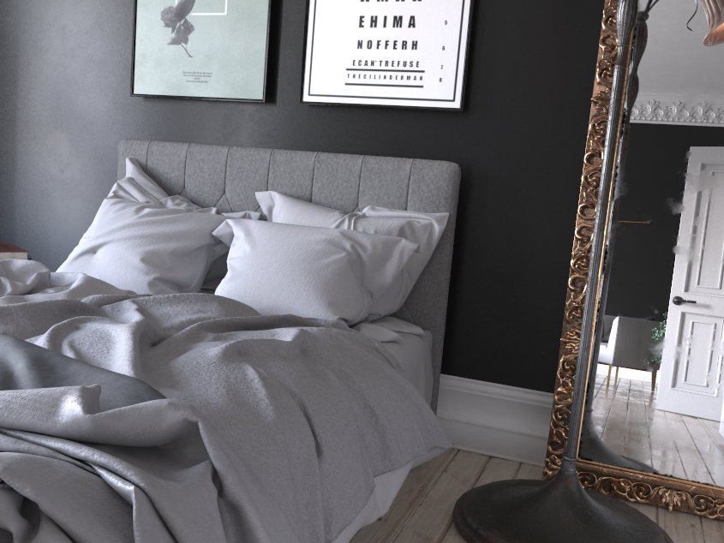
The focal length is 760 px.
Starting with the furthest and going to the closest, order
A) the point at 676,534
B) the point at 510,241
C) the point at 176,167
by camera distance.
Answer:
the point at 176,167, the point at 510,241, the point at 676,534

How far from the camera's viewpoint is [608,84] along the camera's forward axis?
3.09 meters

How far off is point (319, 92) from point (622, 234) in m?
1.50

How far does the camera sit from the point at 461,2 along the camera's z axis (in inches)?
130

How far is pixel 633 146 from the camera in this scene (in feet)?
10.1

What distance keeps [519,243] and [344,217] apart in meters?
0.78

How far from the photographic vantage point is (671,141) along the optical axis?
9.94 ft

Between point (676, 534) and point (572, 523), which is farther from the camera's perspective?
point (676, 534)

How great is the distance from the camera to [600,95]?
3091 mm

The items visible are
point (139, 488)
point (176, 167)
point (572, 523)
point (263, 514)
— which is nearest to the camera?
point (139, 488)

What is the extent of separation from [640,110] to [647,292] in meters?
0.73

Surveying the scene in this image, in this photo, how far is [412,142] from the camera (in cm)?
348

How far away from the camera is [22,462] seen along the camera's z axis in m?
1.22

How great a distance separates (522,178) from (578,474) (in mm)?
1266

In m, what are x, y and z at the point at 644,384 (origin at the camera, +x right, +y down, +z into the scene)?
(1.13, 0.45, 3.07)

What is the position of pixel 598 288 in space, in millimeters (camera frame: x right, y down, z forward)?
(956, 68, 3110)

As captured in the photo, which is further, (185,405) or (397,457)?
(397,457)

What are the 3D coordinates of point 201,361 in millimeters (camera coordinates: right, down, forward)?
(-432, 244, 2034)

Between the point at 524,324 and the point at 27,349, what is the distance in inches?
86.7

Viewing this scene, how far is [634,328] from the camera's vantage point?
10.1 feet

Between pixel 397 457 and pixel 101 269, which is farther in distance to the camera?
pixel 101 269

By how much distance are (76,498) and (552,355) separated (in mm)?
2498

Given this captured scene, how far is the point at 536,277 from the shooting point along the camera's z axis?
3.35 m
